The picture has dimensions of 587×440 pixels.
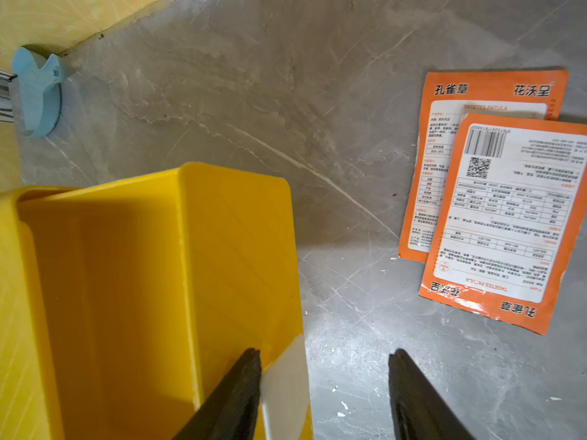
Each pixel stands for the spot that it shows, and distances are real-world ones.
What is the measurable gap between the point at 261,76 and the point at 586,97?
32.0 centimetres

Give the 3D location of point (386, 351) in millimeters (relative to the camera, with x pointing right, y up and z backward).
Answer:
(108, -141, -272)

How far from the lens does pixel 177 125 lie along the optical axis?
0.380m

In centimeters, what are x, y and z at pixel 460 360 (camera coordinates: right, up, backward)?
(17.4, -13.7, -24.0)

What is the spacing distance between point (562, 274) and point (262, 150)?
331mm

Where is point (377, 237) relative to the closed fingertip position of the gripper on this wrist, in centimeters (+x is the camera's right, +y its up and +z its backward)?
(8.4, 3.2, -17.2)

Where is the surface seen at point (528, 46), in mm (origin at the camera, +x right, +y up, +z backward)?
(207, 143, -197)

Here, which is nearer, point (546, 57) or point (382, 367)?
point (546, 57)

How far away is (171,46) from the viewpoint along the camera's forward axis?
373 millimetres

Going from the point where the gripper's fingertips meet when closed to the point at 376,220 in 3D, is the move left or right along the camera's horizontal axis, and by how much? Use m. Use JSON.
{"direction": "right", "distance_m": 0.083}

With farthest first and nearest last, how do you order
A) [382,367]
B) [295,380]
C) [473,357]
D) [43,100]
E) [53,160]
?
[53,160], [43,100], [382,367], [473,357], [295,380]

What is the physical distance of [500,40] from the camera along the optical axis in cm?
20.6

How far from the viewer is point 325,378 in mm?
308

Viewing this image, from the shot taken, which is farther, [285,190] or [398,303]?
[398,303]

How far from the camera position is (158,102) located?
392 millimetres

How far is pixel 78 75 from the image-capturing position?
0.465 meters

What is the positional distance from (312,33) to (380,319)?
1.030 ft

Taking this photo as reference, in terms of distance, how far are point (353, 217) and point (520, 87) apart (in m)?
0.186

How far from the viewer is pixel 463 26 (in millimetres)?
218

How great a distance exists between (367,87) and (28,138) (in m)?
0.662

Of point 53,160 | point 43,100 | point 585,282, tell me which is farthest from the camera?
point 53,160

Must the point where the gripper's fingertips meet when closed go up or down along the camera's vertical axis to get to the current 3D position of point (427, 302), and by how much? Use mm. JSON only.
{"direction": "down", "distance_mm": 31}

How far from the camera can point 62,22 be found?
0.435m

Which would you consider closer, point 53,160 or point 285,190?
point 285,190

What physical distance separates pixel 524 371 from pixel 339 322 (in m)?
0.185

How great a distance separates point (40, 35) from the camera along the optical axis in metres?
0.462

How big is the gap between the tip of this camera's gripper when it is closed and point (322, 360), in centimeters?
24.4
